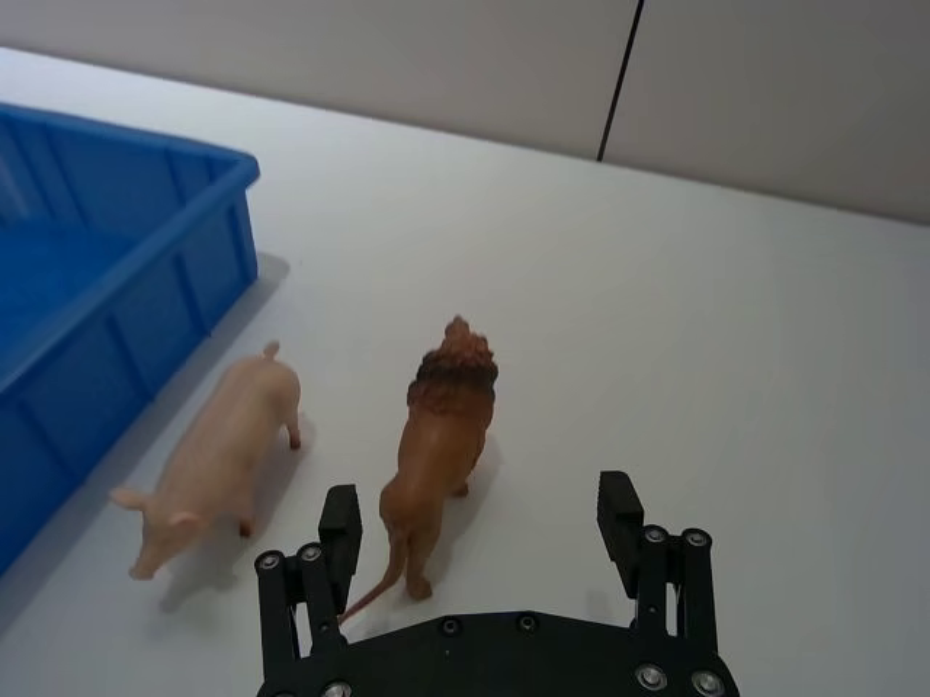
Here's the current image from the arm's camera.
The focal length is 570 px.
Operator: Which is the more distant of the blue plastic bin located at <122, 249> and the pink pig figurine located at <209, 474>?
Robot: the blue plastic bin
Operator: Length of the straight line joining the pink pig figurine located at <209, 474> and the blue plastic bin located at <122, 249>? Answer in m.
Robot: approx. 0.213 m
